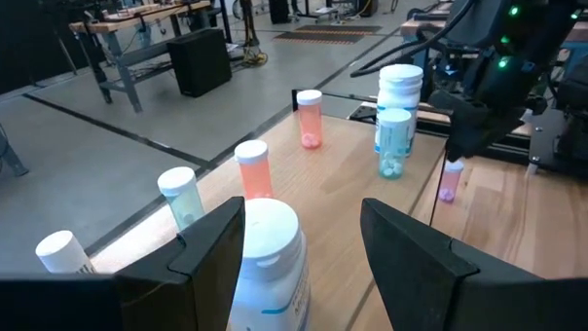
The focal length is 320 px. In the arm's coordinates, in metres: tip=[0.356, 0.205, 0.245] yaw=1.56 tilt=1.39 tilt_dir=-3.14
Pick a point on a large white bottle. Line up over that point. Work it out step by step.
Large white bottle: at (271, 263)
Spot straight below the gripper: below the picture
Gap right in the picture ≈ -0.018 m
Gap up in the picture ≈ 0.008 m
Picture right, in the arm's axes = (cos(yaw), sin(yaw)) = (cos(1.56), sin(1.56)) = (0.011, 1.000)
Picture up, in the arm's axes = (-sin(yaw), cos(yaw)) = (-1.000, 0.011)
Move = gap right · picture right + gap up · picture up = -0.018 · (0.011, 1.000) + 0.008 · (-1.000, 0.011) = (-0.008, -0.018) m
New position = tip + move = (0.356, 0.205) + (-0.008, -0.018) = (0.348, 0.187) m
Length of the move = √((-0.008)² + (-0.018)²) = 0.01970 m
Lined up before moving (within 0.02 m)? 0.01970 < 0.02, so yes
